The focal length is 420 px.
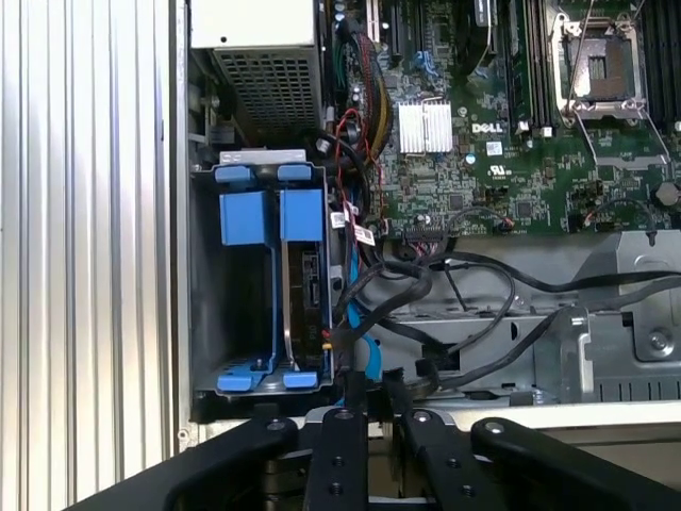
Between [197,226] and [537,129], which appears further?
[537,129]

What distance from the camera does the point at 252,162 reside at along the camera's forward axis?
0.214 m

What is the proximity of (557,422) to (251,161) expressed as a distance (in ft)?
0.639

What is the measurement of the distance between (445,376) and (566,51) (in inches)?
11.95

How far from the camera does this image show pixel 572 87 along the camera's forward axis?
1.167 feet

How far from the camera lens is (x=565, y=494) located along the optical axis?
8.4cm

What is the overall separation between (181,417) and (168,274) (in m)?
0.189

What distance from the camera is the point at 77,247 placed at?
35.4cm

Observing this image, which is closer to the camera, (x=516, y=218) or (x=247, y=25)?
(x=247, y=25)

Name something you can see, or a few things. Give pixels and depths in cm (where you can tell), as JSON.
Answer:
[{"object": "disk", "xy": [308, 287], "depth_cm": 21.7}, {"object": "blue data cable", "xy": [374, 360]}, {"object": "motherboard", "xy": [479, 138], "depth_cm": 35.7}, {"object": "power supply", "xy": [265, 81], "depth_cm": 24.2}]

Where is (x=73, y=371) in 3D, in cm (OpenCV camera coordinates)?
(-22.1, 9.1, 34.7)

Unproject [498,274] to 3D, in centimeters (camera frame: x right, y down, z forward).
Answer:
(13.6, 1.1, 36.1)

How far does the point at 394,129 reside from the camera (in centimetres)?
35.3

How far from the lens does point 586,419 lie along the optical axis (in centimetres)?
19.7

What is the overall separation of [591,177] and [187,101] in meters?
0.327

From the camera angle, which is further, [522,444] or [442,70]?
[442,70]

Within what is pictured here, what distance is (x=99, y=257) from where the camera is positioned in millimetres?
355

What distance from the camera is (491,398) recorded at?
248mm
